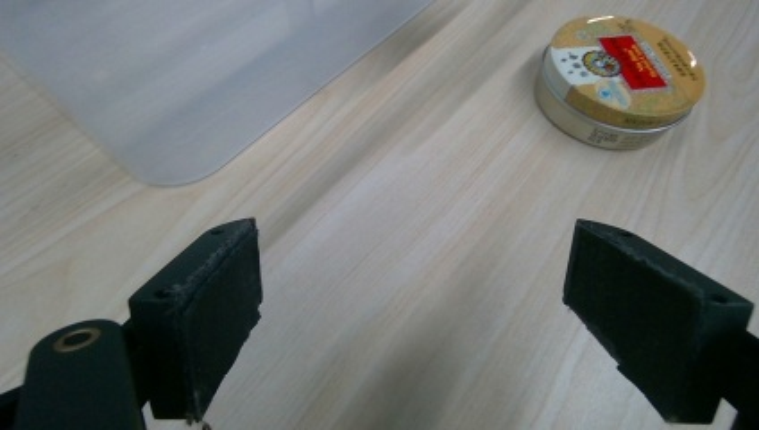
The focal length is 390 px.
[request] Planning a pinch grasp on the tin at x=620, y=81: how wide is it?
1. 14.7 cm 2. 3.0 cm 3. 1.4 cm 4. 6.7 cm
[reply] 4
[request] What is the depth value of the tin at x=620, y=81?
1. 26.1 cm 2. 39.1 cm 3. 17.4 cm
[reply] 3
